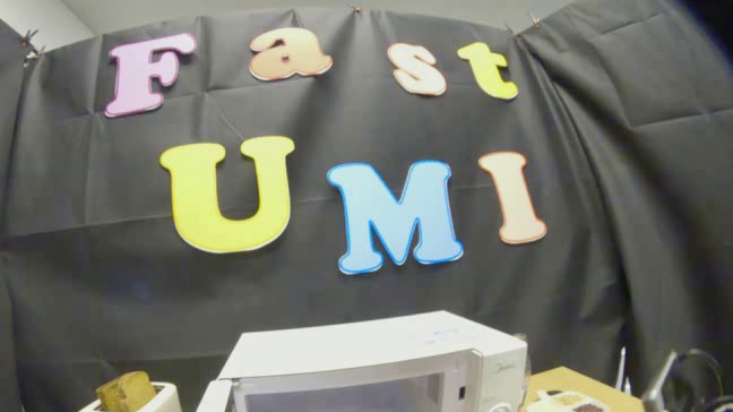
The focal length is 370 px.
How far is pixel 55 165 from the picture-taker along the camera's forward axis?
2.416ft

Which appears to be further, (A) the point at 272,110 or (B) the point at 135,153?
(A) the point at 272,110

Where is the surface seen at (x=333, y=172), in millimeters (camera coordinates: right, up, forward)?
(-87, 102, 976)

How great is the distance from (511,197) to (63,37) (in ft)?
9.633

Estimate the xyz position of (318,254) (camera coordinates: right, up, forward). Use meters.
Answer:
(-0.121, -0.138, 0.905)

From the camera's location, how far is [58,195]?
71.1 cm

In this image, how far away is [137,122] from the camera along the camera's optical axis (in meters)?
0.875

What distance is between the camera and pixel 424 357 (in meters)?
0.454

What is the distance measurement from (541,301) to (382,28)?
117.6 centimetres

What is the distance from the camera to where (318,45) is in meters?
1.135

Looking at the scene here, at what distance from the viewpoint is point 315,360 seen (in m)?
0.470

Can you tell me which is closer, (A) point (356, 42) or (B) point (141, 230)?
(B) point (141, 230)

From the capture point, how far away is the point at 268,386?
39.3 centimetres

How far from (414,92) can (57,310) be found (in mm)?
1287

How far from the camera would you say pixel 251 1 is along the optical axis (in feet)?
7.614

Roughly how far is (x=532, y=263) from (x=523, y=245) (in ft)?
0.223

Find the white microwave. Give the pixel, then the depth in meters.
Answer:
[389, 362], 0.441 meters
